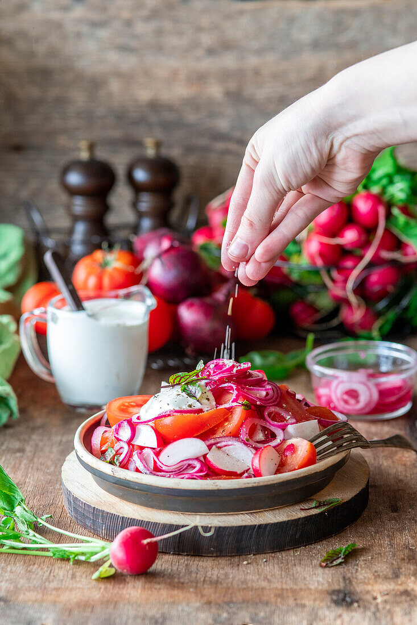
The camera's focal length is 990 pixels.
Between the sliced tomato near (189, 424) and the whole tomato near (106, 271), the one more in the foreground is the sliced tomato.
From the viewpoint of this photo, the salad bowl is seven hundred eight millimetres away.
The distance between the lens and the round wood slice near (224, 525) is seven hundred ten millimetres.
